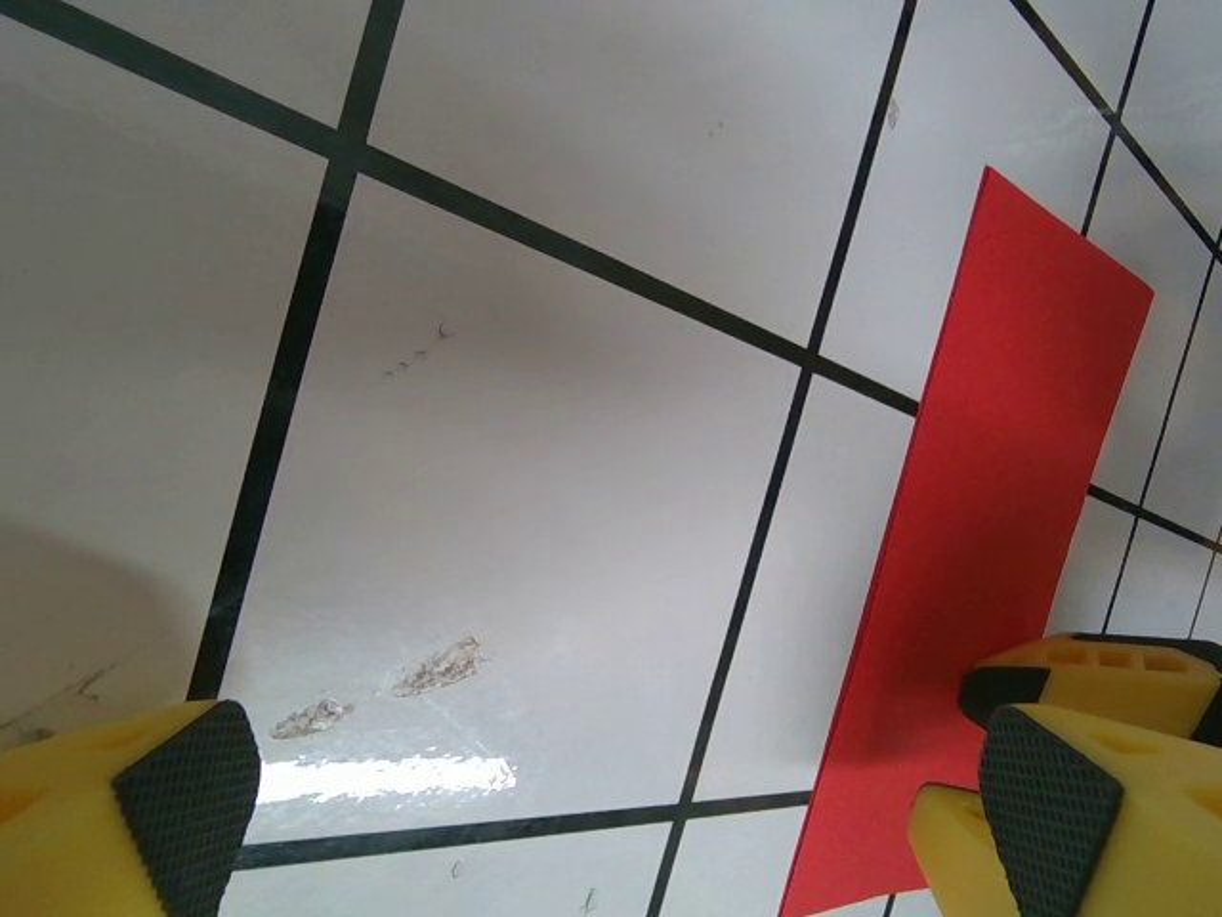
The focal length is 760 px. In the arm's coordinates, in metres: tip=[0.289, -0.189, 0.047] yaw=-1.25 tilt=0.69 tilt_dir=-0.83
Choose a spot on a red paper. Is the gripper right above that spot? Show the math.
Red paper: at (1045, 316)
Where the gripper would land: (474, 632)
Error right in the image ≈ 0.177 m
Error up in the image ≈ 0.051 m
Image right, in the arm's axes = (cos(yaw), sin(yaw)) = (cos(-1.25), sin(-1.25)) = (0.315, -0.949)
Image up, in the arm's axes = (-sin(yaw), cos(yaw)) = (0.949, 0.315)
Move = error right × image right + error up × image up = 0.177 × (0.315, -0.949) + 0.051 × (0.949, 0.315) = (0.104, -0.152) m
New position = tip + move = (0.289, -0.189) + (0.104, -0.152) = (0.393, -0.341) m
Length of the move = √(0.104² + (-0.152)²) = 0.184 m
Lined up (within 0.02 m)? 0.184 ≥ 0.02, so no
